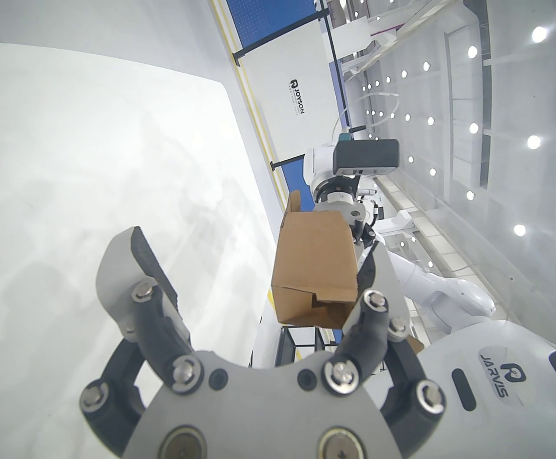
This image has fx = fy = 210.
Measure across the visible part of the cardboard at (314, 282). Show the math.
Real size ≈ 13.4 cm
Edges: (309, 325), (324, 211)
Apparent size = √((324 − 309)² + (325 − 211)²) = 115 px
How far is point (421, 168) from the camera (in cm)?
509.5
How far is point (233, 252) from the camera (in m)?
0.493
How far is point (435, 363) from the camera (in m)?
0.377
